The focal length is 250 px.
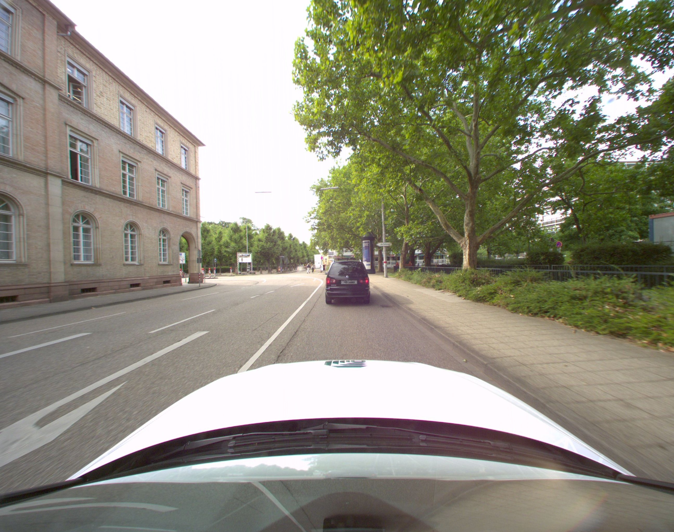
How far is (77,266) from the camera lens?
13.0 metres

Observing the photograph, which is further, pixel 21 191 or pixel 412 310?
pixel 21 191

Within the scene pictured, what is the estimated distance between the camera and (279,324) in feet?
21.3

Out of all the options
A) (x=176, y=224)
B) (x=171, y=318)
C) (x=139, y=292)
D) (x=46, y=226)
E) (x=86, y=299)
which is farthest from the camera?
(x=176, y=224)

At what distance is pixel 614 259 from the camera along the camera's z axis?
10.7 meters

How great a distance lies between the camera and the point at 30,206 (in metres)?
10.9

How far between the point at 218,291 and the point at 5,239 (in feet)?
29.1

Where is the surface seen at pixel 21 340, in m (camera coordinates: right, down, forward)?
(-6.83, 1.60, 5.38)

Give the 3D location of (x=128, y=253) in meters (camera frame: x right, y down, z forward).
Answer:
(-14.01, -0.72, 16.53)

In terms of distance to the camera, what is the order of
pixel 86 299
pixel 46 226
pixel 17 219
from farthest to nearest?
pixel 86 299 → pixel 46 226 → pixel 17 219

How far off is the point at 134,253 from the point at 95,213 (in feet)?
12.2

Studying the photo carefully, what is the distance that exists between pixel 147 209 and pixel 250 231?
38.8 metres

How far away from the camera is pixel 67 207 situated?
1269 centimetres

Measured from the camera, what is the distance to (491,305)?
7.67 meters

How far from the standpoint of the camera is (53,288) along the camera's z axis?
1152 cm

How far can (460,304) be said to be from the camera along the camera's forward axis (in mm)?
8111

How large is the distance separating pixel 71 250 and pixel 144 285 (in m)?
5.05

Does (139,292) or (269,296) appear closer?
(269,296)

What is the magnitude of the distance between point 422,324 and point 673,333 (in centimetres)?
388

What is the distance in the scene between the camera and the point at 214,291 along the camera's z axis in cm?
1641

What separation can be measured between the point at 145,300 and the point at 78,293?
3.17 meters

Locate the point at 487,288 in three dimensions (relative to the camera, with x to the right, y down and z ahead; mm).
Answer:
(4699, 758, 8137)

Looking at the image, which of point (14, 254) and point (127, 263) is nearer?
point (14, 254)
